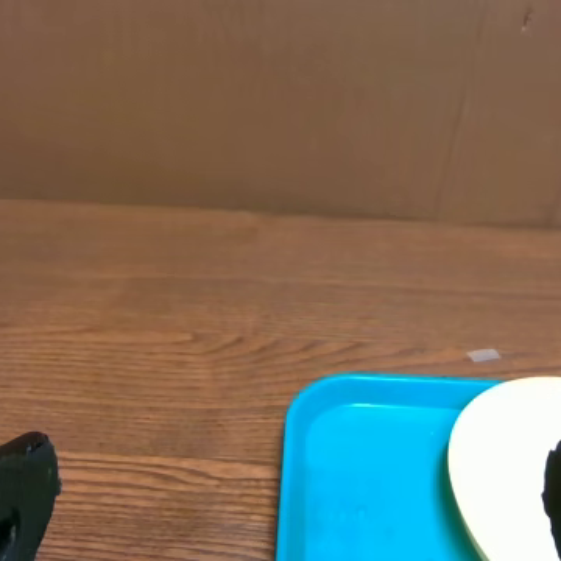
The lateral correction needed for the rimmed plate at column 533, row 452 is to the right.
Along its own axes, the gripper should go toward the tray at column 363, row 466 by 0.037 m to the right and 0.157 m down.
The approach depth from the fingertips to the rimmed plate at column 533, row 452 is about 0.163 m.
In this image, the depth of the tray at column 363, row 466 is roughly 0.299 m.
